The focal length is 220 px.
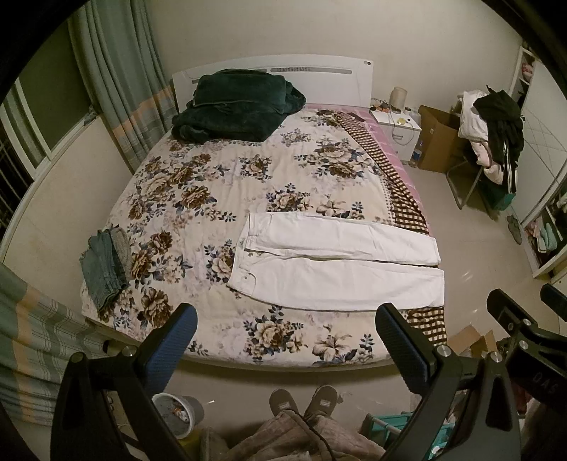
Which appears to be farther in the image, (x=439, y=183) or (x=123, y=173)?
(x=439, y=183)

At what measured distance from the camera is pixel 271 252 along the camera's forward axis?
0.843 metres

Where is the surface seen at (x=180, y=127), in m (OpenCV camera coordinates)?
(-0.740, -0.789, 1.236)

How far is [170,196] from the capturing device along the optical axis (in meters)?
1.027

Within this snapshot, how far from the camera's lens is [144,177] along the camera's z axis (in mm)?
1123

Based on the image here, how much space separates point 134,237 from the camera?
0.892m

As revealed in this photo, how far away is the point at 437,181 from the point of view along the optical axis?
178.9cm

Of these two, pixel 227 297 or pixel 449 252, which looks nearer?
pixel 227 297

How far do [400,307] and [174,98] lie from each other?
2376 millimetres

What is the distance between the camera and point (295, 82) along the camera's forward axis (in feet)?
4.946

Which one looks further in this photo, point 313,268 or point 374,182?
point 374,182

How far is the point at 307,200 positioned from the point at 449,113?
7.238 ft

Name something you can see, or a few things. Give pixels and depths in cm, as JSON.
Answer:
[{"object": "floral quilt", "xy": [220, 199], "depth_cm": 100.4}, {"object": "dark green blanket", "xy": [234, 106], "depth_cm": 123.3}, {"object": "white pants", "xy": [337, 262], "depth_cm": 79.8}]

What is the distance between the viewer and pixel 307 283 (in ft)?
2.525

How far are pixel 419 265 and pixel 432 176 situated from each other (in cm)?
163.4

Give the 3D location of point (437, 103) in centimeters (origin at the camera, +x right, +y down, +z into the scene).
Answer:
(160.7, -145.3, 153.5)

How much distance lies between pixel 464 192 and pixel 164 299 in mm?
2629

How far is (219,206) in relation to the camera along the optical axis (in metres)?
0.980
